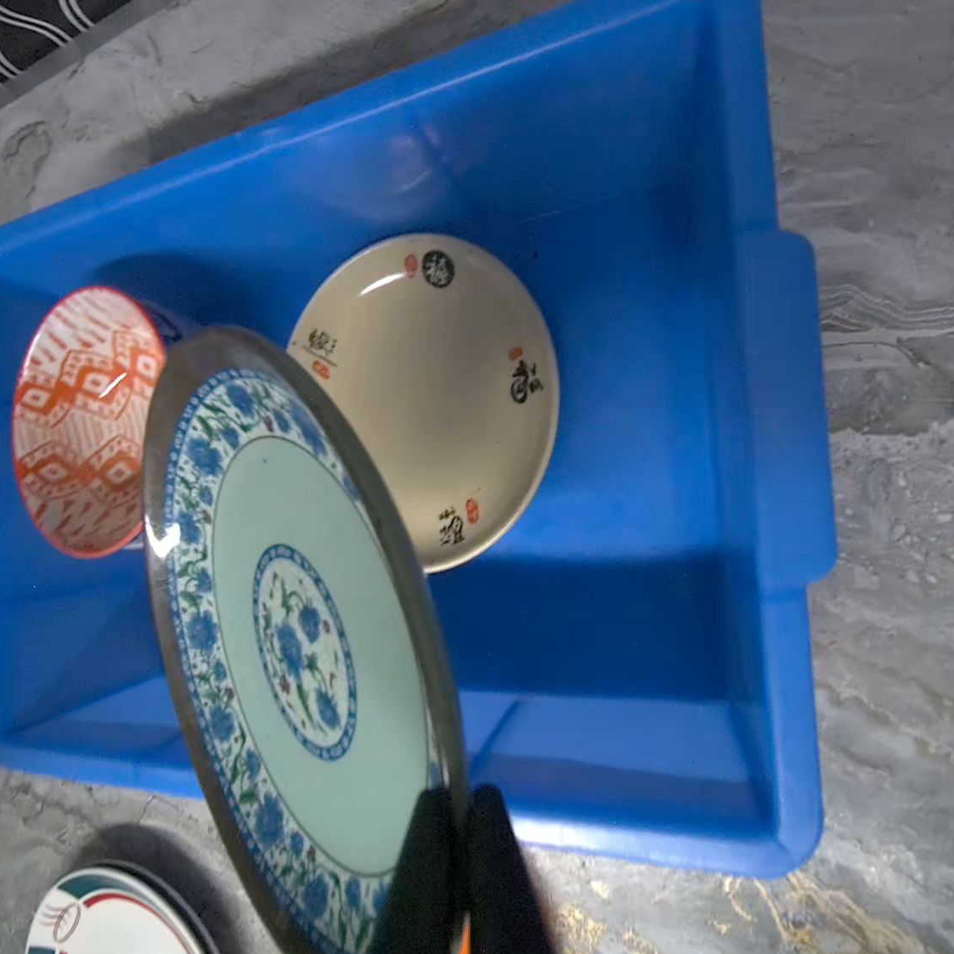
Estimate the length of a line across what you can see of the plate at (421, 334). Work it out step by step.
Actual size ~ 14.4 cm
Opposite edges: (364, 250), (525, 507)
Size in the image = sqrt((525 - 364)**2 + (507 - 250)**2) = 303 px
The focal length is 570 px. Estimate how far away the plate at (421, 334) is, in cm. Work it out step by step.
Distance from the camera = focal length * actual size / size in the image = 570 * 14.4 / 303 = 27.1 cm
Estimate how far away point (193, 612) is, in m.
0.168
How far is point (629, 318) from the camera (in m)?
0.257
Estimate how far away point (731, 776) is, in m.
0.190
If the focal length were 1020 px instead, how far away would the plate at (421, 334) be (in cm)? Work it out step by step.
Distance from the camera = focal length * actual size / size in the image = 1020 * 14.4 / 303 = 48.5 cm
